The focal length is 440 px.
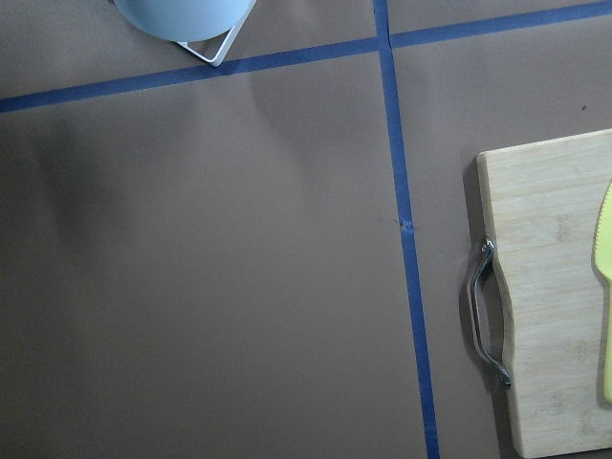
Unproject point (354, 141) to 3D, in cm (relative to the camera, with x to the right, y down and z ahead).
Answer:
(3.6, -6.8, 33.3)

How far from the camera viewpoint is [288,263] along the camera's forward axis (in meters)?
0.35

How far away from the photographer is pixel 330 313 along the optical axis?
13.79 inches

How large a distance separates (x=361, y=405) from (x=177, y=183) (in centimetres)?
22.9

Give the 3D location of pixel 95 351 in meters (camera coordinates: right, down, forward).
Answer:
(-0.171, 0.097, 0.360)

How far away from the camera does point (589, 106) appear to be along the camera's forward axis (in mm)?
324

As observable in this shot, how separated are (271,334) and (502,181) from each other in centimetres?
20.9

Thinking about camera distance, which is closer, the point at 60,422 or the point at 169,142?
the point at 169,142

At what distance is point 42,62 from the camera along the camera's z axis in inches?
13.15

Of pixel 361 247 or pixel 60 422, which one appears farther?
pixel 60 422

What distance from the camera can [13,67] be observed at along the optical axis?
335 mm

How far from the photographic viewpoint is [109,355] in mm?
360

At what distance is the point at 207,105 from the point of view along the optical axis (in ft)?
1.09

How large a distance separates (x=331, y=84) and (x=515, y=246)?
7.12 inches

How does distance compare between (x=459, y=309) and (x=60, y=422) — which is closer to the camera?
(x=459, y=309)

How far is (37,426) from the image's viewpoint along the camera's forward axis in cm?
36.9

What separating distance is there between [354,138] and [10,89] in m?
0.26

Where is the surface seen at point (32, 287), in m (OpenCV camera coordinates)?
(-0.219, 0.044, 0.355)

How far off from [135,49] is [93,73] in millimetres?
37

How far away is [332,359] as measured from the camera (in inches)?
13.97

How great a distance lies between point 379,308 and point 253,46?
220 mm
